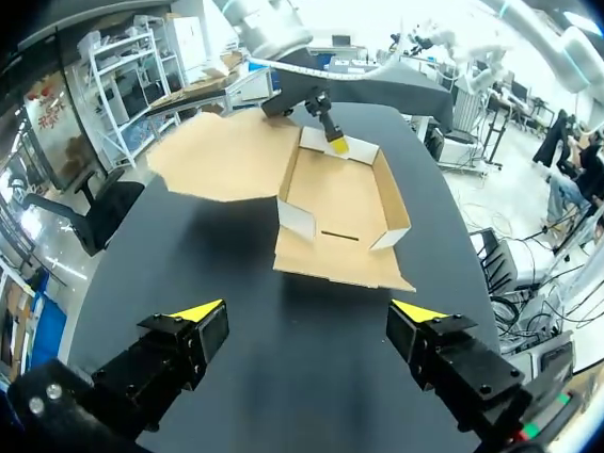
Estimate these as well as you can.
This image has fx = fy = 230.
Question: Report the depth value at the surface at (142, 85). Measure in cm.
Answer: 193.3

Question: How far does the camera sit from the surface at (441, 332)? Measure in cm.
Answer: 6.4

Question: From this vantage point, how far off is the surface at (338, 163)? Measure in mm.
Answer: 367

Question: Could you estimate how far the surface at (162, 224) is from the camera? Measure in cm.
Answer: 38.5

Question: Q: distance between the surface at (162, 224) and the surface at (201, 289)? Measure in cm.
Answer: 19.1

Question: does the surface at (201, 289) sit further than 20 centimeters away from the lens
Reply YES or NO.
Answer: YES.

